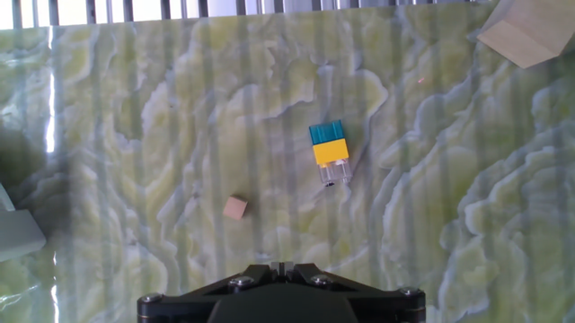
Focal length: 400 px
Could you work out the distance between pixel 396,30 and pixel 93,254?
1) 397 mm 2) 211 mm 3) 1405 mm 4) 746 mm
1

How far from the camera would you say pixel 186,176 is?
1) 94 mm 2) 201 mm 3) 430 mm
3

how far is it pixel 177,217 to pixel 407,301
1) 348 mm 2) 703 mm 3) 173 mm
1

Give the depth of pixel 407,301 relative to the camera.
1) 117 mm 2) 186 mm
1

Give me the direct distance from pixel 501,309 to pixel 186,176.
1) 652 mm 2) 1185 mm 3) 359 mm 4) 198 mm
3

